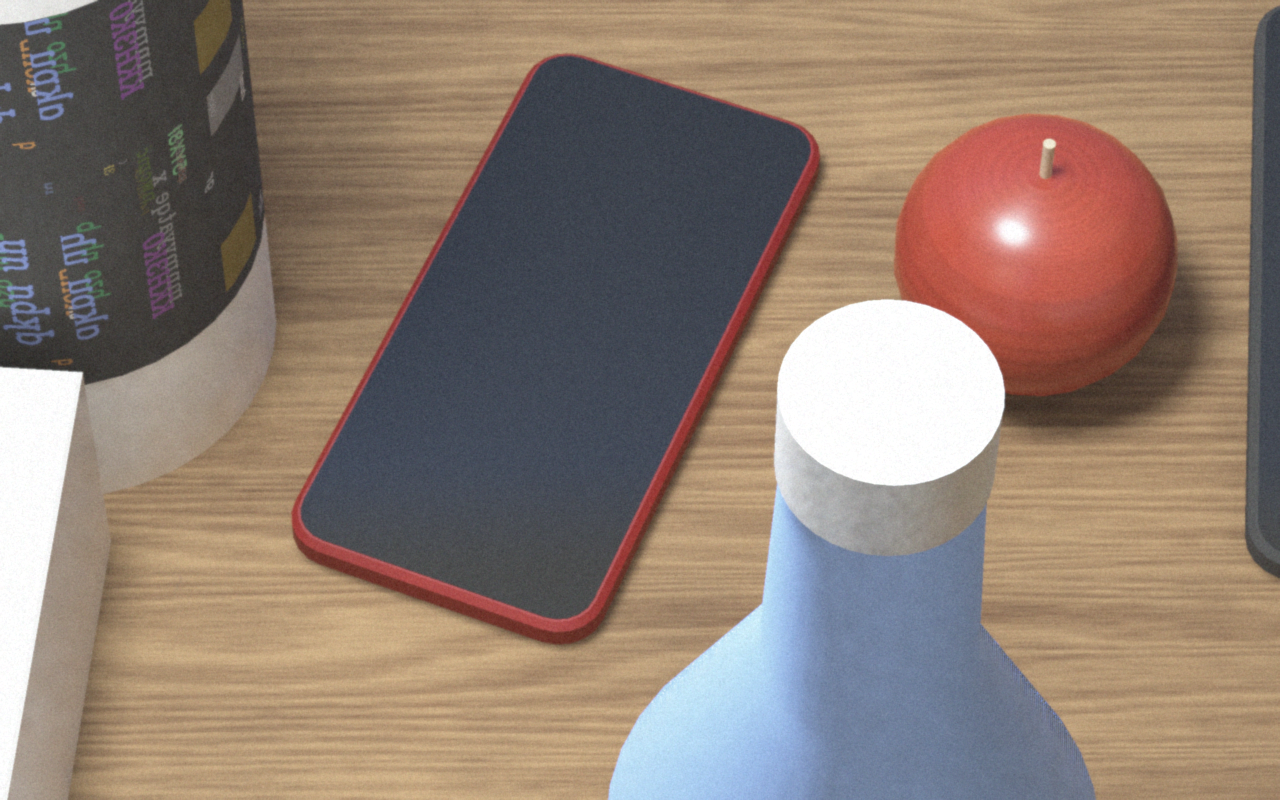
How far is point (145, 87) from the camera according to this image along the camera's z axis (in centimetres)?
84.5

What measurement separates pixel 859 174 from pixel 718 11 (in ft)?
0.186

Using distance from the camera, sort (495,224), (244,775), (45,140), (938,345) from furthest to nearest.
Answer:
(495,224), (244,775), (45,140), (938,345)

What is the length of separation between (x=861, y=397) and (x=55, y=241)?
317 mm

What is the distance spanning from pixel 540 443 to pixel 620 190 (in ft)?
0.229

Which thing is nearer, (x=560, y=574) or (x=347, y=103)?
(x=560, y=574)

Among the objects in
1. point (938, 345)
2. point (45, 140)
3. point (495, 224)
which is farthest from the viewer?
point (495, 224)

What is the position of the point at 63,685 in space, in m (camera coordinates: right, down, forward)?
(-0.115, 0.057, 0.883)

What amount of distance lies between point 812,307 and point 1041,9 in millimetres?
101

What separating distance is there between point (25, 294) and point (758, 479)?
16.5 centimetres

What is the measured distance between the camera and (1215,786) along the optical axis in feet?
2.955

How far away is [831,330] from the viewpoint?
594 millimetres

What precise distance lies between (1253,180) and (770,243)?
0.109 metres

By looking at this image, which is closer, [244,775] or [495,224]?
[244,775]

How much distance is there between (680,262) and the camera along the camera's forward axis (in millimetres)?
967

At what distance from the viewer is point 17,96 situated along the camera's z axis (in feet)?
2.726

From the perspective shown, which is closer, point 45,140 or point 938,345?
point 938,345

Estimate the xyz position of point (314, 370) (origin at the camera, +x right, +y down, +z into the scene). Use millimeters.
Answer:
(-70, -6, 960)

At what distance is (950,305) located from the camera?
0.924 meters

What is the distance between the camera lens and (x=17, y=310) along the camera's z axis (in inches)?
34.87

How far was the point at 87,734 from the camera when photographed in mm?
907

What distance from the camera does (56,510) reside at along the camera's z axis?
2.833 ft

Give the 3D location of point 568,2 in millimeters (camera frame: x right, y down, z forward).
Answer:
(-16, -91, 1020)
